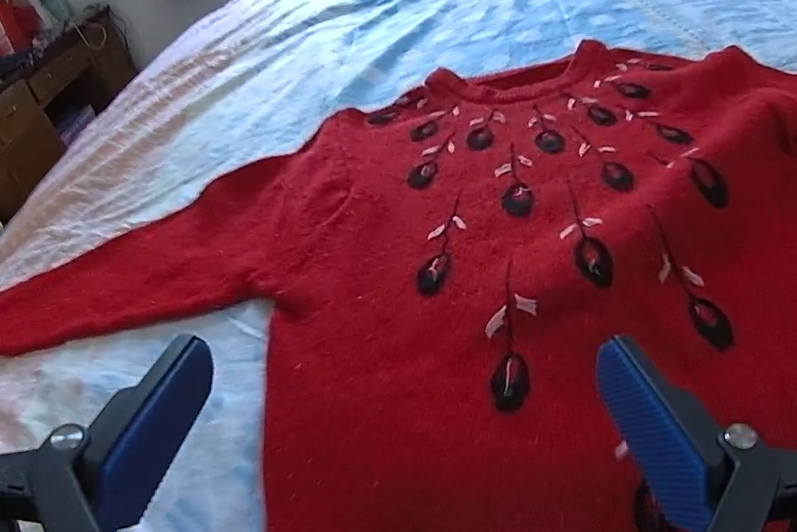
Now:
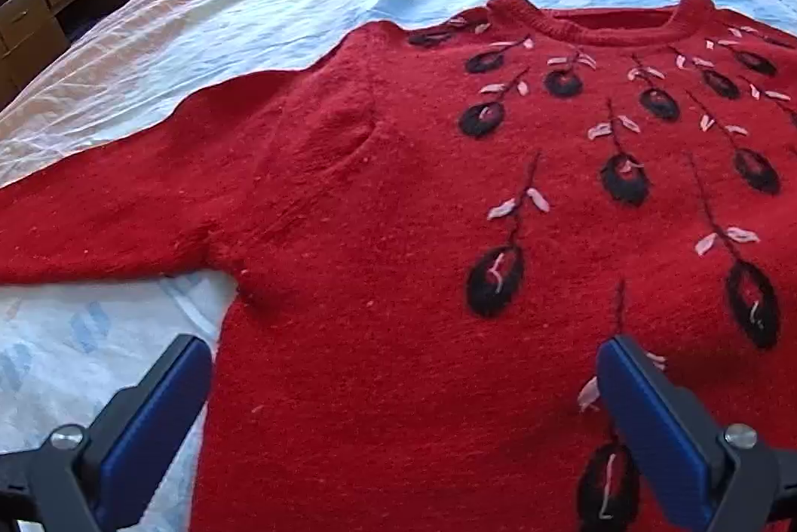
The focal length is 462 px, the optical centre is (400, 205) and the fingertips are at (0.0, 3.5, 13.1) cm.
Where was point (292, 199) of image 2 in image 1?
[303, 245]
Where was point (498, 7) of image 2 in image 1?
[433, 84]
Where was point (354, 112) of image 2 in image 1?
[336, 182]
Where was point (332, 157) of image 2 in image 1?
[324, 214]
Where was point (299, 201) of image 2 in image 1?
[307, 245]
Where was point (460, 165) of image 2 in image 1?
[409, 208]
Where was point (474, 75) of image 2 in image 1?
[417, 143]
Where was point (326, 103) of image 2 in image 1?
[315, 177]
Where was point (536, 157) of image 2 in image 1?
[459, 195]
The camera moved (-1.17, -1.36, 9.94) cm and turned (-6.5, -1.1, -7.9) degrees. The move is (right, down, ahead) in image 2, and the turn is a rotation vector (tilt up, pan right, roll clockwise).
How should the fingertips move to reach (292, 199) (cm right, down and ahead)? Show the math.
Same point in image 1: (303, 245)
Lens distortion: too large to triangulate
Estimated depth ≈ 18.6 cm
Right of the camera = (x - centre x) * depth / focal length = (292 - 400) * 18.6 / 462 = -4.3 cm
Down from the camera = (y - centre y) * depth / focal length = (199 - 205) * 18.6 / 462 = -0.2 cm
Offset = (right, down, depth) - fingertips = (-4.3, -0.2, 18.6) - (0.0, 3.5, 13.1) = (-4.3, -3.7, 5.5) cm
Would the fingertips close on that exact spot? no
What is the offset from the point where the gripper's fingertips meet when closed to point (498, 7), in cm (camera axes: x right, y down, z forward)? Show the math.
Same point in image 1: (433, 84)
Lens distortion: too large to triangulate
Estimated depth ≈ 28.9 cm
Right of the camera ≈ 6.7 cm
Down from the camera ≈ -13.5 cm
Offset = (right, down, depth) - fingertips = (6.7, -13.5, 28.9) - (0.0, 3.5, 13.1) = (6.7, -17.0, 15.8) cm
Would the fingertips close on that exact spot? no
